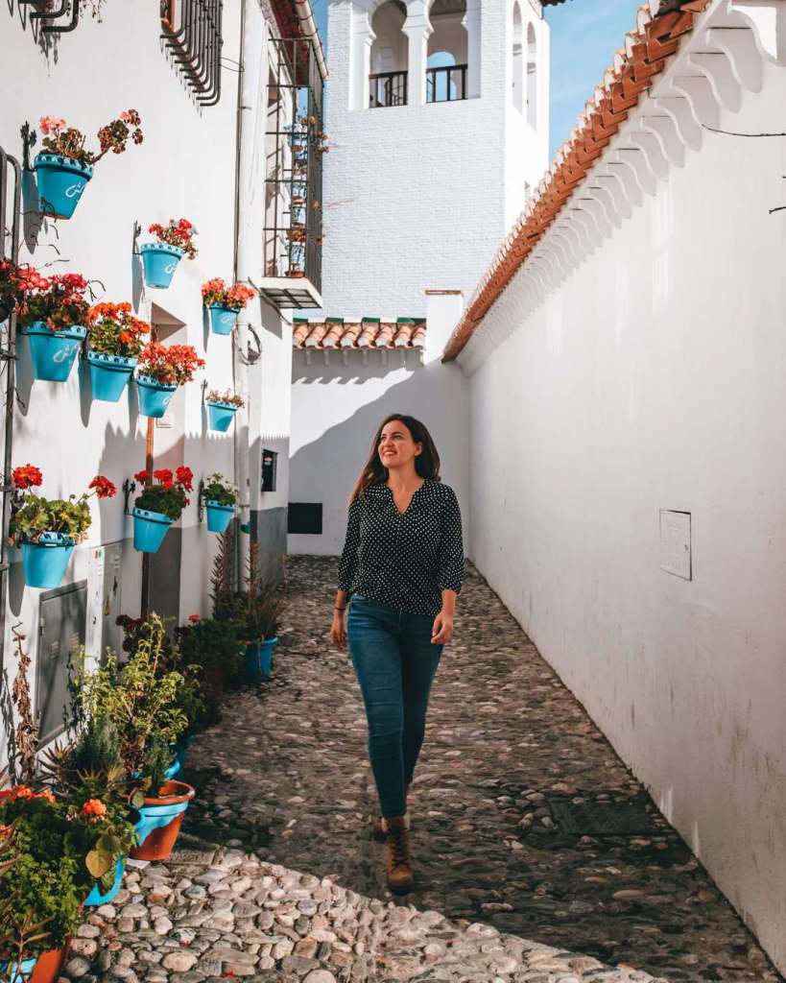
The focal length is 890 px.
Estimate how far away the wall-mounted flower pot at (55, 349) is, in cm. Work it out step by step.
Edge pixels: (24, 332), (85, 332)
Actual size ≈ 28.0 cm
Size in pixels = 85 - 24 = 61 px
Distance = focal length * actual size / size in pixels = 890 * 28.0 / 61 = 408.5 cm
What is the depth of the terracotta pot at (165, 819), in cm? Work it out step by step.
Edge pixels: (176, 779), (144, 861)
Actual size ≈ 38.7 cm
Size in pixels = sqrt((176 - 144)^2 + (861 - 779)^2) = 88 px
Distance = focal length * actual size / size in pixels = 890 * 38.7 / 88 = 391.4 cm
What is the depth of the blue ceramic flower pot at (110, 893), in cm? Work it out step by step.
Edge pixels: (125, 861), (84, 905)
Actual size ≈ 22.8 cm
Size in pixels = sqrt((125 - 84)^2 + (905 - 861)^2) = 60 px
Distance = focal length * actual size / size in pixels = 890 * 22.8 / 60 = 338.2 cm
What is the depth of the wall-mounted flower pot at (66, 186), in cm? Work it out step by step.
Edge pixels: (59, 155), (60, 219)
Actual size ≈ 29.6 cm
Size in pixels = sqrt((60 - 59)^2 + (219 - 155)^2) = 64 px
Distance = focal length * actual size / size in pixels = 890 * 29.6 / 64 = 411.6 cm
